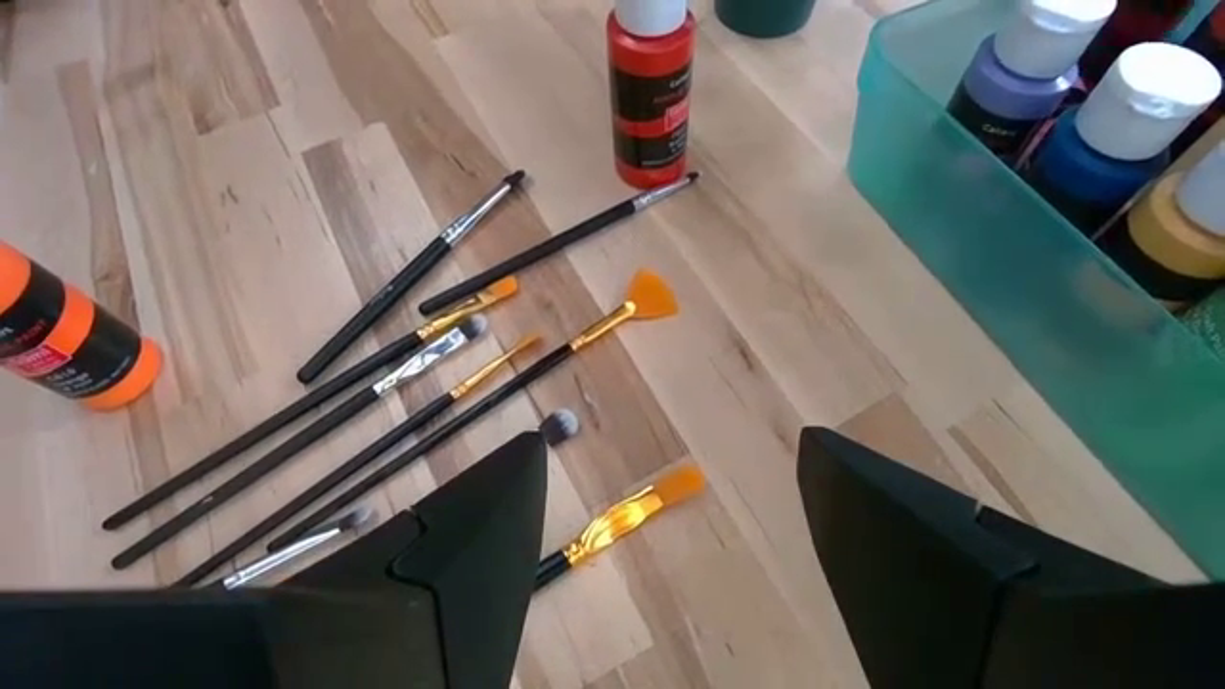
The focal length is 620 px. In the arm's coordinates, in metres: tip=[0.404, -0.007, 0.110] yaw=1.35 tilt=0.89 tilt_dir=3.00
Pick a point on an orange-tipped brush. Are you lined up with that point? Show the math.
Orange-tipped brush: at (682, 485)
Spot straight below the gripper: (690, 573)
Offset right in the picture ~ 0.000 m
Offset up in the picture ~ 0.029 m
Picture right, in the arm's axes = (cos(yaw), sin(yaw)) = (cos(1.35), sin(1.35)) = (0.219, 0.976)
Picture up, in the arm's axes = (-sin(yaw), cos(yaw)) = (-0.976, 0.219)
Move = offset right * picture right + offset up * picture up = 0.000 * (0.219, 0.976) + 0.029 * (-0.976, 0.219) = (-0.028, 0.006) m
Goal = tip + move = (0.404, -0.007) + (-0.028, 0.006) = (0.376, -0.001) m
Distance to move = sqrt((-0.028)**2 + 0.006**2) = 0.029 m
Lined up (within 0.02 m)? 0.029 >= 0.02, so no
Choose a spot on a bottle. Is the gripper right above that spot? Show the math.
Bottle: at (636, 73)
Spot straight below the gripper: (690, 573)
Offset right in the picture ~ -0.010 m
Offset up in the picture ~ 0.170 m
Picture right, in the arm's axes = (cos(yaw), sin(yaw)) = (cos(1.35), sin(1.35)) = (0.219, 0.976)
Picture up, in the arm's axes = (-sin(yaw), cos(yaw)) = (-0.976, 0.219)
Move = offset right * picture right + offset up * picture up = -0.010 * (0.219, 0.976) + 0.170 * (-0.976, 0.219) = (-0.168, 0.027) m
Goal = tip + move = (0.404, -0.007) + (-0.168, 0.027) = (0.236, 0.020) m
Distance to move = sqrt((-0.168)**2 + 0.027**2) = 0.170 m
Lined up (within 0.02 m)? 0.170 >= 0.02, so no
